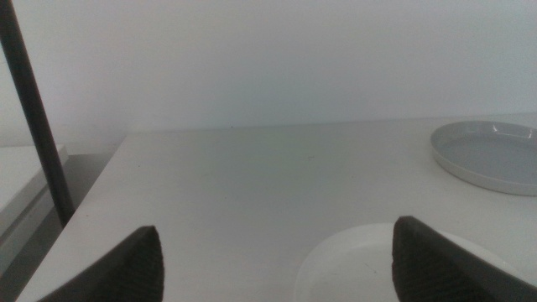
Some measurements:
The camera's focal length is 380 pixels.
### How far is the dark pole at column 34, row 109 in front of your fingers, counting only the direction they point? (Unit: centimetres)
approx. 28.1 cm

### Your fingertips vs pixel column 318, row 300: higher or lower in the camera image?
higher

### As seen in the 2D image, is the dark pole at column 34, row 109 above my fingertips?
yes

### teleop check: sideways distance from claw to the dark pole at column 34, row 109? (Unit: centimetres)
left: 24.1 cm

